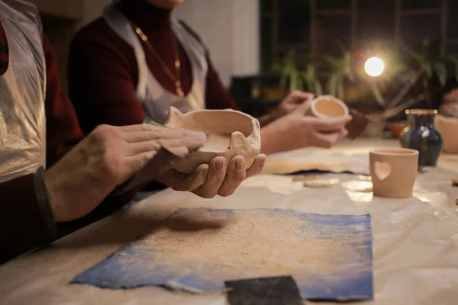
- What's the overall length of the blue ceramic vase @ <423, 136>?
- I'd say 0.11 m.
- What is the depth value of the necklace chain @ <162, 61>?
- 1.55 m, roughly.
- How much is the width of the blue ceramic vase @ <423, 136>?
- Best guess: 0.07 m.
- Camera-to-blue ceramic vase @ <423, 136> range?
- Roughly 1.29 m.
- How far is the necklace chain @ <162, 61> located from the blue ceramic vase @ <423, 136>?
- Close to 0.59 m.
